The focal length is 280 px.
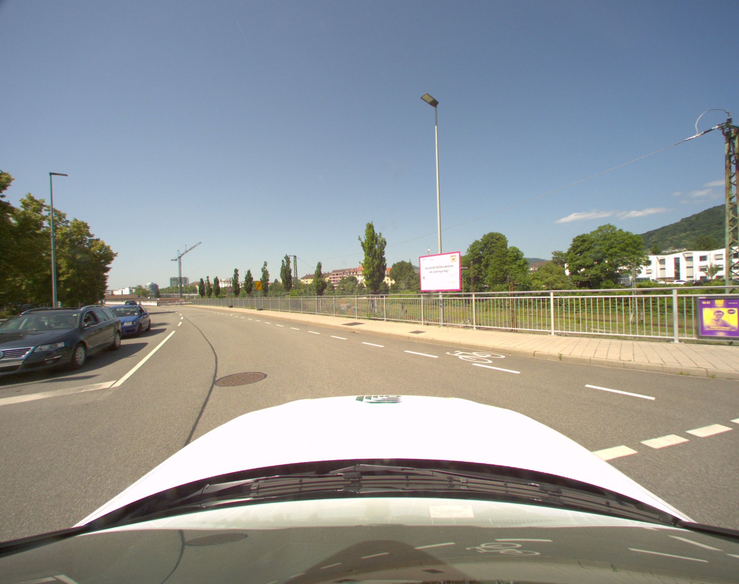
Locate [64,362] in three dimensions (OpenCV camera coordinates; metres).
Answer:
(-6.95, 1.59, 6.20)

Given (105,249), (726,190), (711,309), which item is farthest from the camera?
(105,249)

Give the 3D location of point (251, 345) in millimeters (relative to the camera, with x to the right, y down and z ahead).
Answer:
(-3869, 1710, 8707)

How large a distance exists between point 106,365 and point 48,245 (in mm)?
12884

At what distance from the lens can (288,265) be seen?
27.4 m

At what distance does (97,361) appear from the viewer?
7220 millimetres

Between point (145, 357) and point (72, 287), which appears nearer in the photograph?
point (145, 357)

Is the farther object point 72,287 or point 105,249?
point 105,249

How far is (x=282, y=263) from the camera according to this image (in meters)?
27.4

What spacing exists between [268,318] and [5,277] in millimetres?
12396

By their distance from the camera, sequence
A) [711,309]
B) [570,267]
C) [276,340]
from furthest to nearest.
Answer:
[570,267]
[276,340]
[711,309]

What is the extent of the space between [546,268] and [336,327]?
8304 centimetres

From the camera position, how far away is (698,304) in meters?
6.36

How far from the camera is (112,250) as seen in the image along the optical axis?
3097 cm

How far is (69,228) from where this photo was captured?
27.1 m

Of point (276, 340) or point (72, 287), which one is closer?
point (276, 340)

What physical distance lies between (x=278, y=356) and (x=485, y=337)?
5.89 meters

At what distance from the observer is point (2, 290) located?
1560 cm

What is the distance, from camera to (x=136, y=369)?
6.27 m

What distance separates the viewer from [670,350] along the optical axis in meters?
5.80

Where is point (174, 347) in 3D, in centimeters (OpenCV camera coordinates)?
(-645, 181, 890)

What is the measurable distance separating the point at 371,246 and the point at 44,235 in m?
17.9

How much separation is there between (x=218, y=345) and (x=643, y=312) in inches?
468
